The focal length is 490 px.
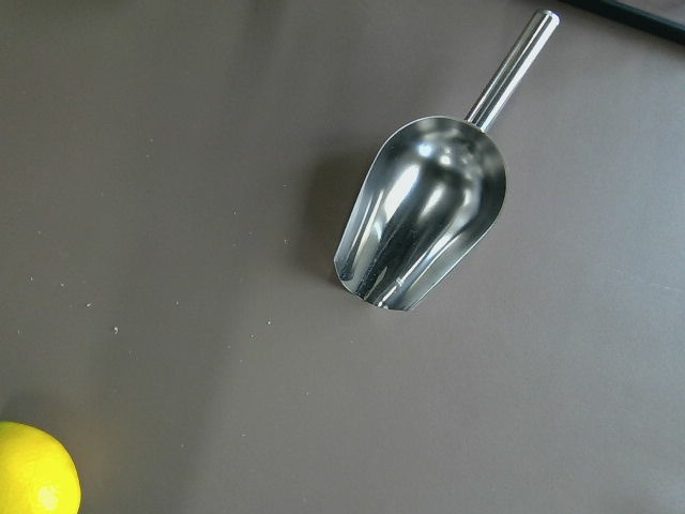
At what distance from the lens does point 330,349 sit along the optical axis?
378 millimetres

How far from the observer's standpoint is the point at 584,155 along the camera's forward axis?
1.298ft

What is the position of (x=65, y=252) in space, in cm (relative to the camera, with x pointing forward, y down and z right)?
(36.6, -0.2, -20.6)

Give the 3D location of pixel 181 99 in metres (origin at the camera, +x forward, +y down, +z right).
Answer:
(0.374, -0.118, -0.123)

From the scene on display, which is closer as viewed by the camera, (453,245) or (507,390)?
(453,245)

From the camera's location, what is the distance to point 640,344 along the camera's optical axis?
39.6cm

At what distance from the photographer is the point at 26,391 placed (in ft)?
1.19

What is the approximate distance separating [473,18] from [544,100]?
3.36 inches

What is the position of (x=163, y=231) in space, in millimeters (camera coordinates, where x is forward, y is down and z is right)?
(371, -18, -135)

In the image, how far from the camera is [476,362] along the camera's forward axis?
38.6cm

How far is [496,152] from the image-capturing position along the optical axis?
0.34 m

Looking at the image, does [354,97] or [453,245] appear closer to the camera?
[453,245]

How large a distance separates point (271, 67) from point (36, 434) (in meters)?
0.31

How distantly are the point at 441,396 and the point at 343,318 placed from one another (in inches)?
3.85

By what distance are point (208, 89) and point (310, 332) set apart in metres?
0.20

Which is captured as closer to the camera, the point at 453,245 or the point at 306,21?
the point at 453,245

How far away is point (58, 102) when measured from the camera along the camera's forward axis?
368 mm

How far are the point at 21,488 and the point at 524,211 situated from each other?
39.8 cm

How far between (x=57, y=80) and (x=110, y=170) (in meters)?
0.08

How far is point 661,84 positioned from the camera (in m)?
0.40

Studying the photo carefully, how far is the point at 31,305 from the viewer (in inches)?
14.31
